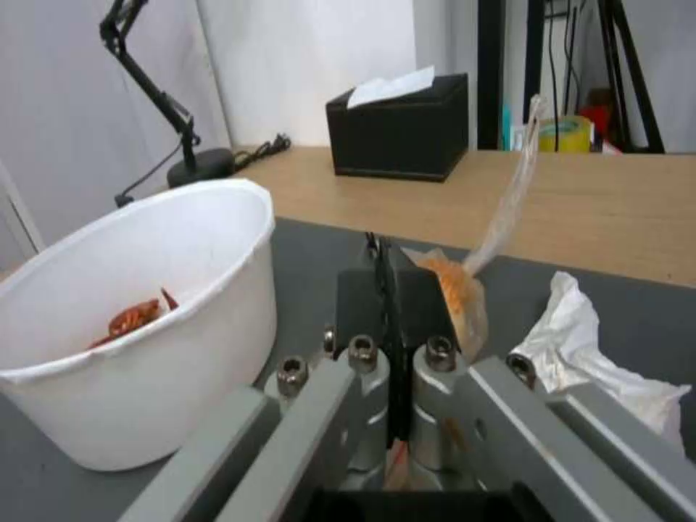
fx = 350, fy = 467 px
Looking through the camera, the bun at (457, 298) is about 26.2cm away.
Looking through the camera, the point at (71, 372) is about 19.7cm away.
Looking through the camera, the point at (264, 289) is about 29.0cm away.
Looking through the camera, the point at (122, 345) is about 20.0cm away.
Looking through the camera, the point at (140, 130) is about 108.6cm away.
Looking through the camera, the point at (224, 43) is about 85.0cm away.
